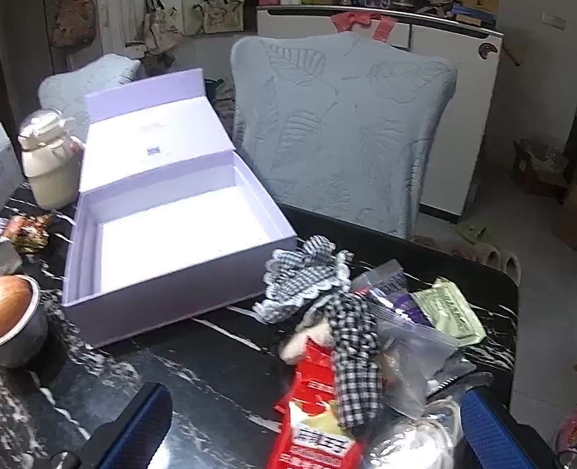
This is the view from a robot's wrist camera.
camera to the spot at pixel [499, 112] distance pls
about 208.4 centimetres

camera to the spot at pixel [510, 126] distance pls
about 209.5 centimetres

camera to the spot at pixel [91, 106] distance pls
about 54.0 centimetres

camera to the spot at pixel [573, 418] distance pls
about 56.2 centimetres

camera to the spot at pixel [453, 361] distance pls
about 23.7 centimetres

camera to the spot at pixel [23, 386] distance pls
about 24.6 centimetres

